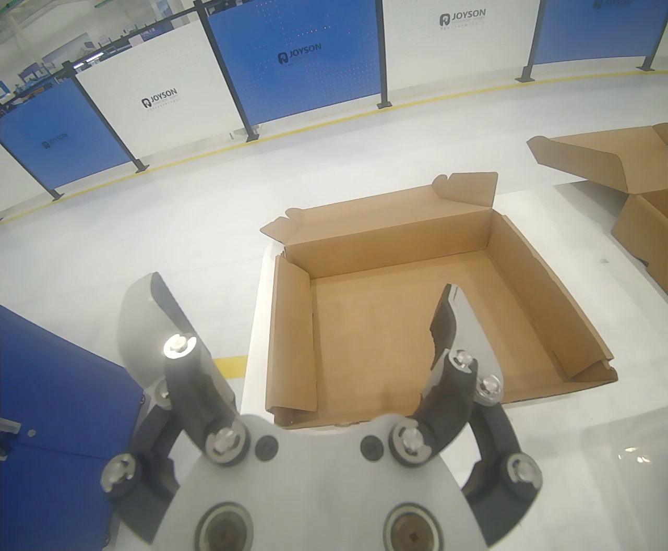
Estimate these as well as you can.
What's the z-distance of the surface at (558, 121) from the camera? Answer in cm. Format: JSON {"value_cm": 176.1}
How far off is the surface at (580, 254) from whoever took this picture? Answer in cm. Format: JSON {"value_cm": 34.2}
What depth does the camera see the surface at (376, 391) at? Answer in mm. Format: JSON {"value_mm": 287}
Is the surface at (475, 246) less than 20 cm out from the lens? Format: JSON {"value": false}
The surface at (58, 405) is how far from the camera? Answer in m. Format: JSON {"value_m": 0.751}
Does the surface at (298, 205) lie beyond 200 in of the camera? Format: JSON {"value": false}
